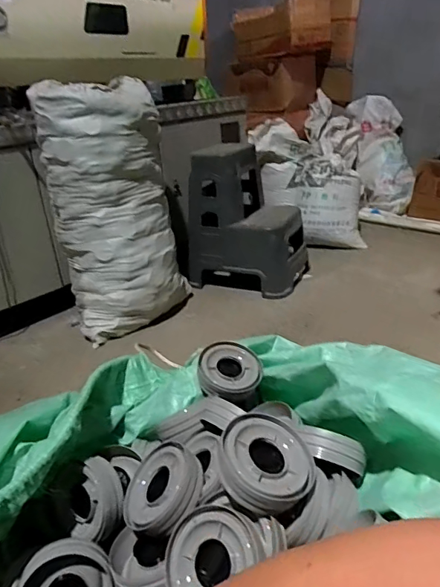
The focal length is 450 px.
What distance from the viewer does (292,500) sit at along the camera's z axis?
0.713 metres

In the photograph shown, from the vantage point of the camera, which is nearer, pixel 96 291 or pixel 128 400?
pixel 128 400

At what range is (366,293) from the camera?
2.296 metres

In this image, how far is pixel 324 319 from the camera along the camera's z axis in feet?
6.750

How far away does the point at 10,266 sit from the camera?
72.80 inches

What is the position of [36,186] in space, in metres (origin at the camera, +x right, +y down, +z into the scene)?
(-0.759, -0.440, 1.854)

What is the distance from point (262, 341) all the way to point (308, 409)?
1.160ft

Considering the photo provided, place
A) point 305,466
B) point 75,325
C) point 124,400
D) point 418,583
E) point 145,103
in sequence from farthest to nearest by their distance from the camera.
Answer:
1. point 75,325
2. point 145,103
3. point 124,400
4. point 305,466
5. point 418,583

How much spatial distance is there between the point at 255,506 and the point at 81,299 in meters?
1.360

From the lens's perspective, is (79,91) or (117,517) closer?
(117,517)

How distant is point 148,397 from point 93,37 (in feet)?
5.632

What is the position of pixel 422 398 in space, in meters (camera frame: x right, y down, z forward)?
(0.320, 0.166, 0.709)

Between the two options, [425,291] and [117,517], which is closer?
[117,517]

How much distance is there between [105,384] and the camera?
44.79 inches

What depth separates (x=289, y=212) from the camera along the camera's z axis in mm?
2231

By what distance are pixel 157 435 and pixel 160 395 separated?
125mm

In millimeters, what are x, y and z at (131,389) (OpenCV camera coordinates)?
(-233, 254, 1187)

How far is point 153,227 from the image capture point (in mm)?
1871

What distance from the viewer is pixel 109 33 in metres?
2.126

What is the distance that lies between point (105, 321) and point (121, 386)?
31.93 inches

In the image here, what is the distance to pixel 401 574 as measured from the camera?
24.9 cm

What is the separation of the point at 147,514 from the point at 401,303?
1703mm

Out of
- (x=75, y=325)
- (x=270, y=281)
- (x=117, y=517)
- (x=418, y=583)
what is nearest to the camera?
(x=418, y=583)
